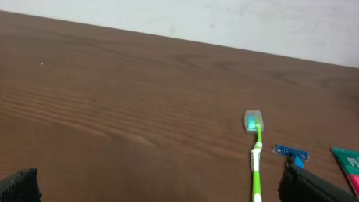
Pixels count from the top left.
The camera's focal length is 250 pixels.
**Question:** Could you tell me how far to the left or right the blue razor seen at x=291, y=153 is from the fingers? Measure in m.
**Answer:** right 0.175 meters

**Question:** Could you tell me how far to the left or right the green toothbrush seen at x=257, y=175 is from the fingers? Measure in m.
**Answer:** right 0.117 meters

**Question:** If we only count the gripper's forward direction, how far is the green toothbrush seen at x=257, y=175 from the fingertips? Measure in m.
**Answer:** 0.144 meters

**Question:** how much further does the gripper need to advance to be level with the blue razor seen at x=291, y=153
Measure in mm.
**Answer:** 183 millimeters

